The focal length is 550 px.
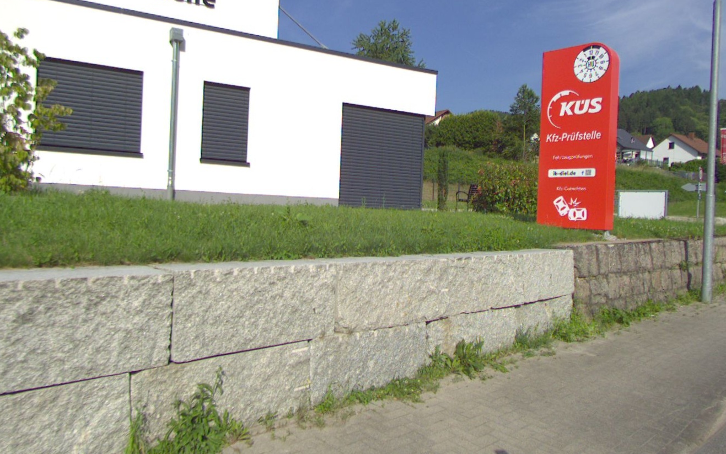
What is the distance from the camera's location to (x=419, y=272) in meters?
4.61

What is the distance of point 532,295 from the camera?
5948mm

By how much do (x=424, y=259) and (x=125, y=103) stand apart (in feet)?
23.5

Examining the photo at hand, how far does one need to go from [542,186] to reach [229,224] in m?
6.94

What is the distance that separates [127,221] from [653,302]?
7141mm

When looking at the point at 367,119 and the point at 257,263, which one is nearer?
the point at 257,263

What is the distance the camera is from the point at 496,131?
79.0 metres

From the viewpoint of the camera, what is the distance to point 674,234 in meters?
10.2

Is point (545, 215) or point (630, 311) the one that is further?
point (545, 215)

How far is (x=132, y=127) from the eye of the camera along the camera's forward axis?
31.4ft

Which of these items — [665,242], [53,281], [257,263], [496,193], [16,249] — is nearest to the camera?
[53,281]

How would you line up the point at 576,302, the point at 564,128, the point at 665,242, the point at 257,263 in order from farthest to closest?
1. the point at 564,128
2. the point at 665,242
3. the point at 576,302
4. the point at 257,263

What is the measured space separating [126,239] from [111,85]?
22.5 ft

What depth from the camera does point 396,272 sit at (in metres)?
4.42

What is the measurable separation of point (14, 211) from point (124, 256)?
147cm

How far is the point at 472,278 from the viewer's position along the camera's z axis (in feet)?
16.9

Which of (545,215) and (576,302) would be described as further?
(545,215)

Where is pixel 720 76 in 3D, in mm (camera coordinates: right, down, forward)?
(5573, -2264, 8851)

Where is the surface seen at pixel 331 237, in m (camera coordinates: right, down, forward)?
(-0.27, 0.09, 4.64)

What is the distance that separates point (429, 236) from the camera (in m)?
5.62

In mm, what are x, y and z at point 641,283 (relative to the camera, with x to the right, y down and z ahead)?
(3856, 753, 7841)

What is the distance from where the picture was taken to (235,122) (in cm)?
1052

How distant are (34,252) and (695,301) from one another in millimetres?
8946
